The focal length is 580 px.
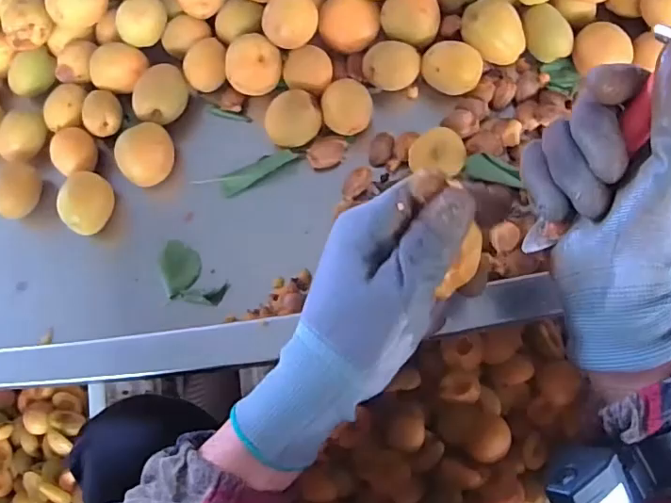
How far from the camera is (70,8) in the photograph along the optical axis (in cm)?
39.1

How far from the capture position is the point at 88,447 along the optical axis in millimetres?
332

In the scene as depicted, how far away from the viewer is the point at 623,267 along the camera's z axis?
225 millimetres

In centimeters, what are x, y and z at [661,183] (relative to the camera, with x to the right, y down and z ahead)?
(13.7, -2.8, 21.5)

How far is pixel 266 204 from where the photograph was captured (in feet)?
1.359

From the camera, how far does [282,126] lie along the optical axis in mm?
396

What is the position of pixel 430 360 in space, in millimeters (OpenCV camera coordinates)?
(95, 110, 570)

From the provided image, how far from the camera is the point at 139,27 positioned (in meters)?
0.401

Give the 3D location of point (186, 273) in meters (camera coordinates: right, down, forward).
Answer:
(-0.104, 0.015, 0.396)

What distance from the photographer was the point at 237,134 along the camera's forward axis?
42.7 cm

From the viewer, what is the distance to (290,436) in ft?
0.832

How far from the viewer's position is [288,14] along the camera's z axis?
1.270 ft
